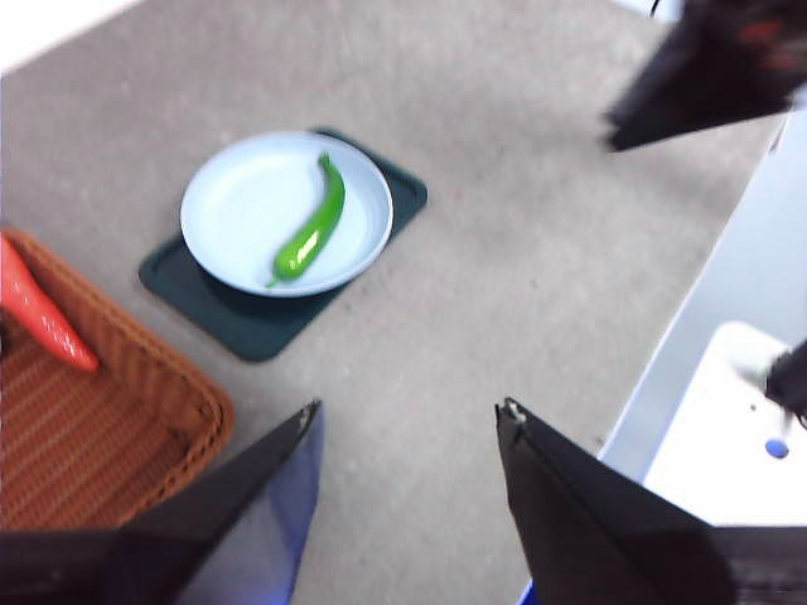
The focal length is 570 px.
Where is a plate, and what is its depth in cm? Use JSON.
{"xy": [247, 201], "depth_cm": 59.4}
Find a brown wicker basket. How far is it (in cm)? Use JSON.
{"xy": [98, 446], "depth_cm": 44.2}
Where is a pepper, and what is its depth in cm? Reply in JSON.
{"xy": [23, 299], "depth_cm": 45.3}
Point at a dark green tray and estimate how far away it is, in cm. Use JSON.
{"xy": [254, 324], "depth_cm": 51.7}
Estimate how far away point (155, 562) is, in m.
0.062
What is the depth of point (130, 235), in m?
0.566
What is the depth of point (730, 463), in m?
0.473
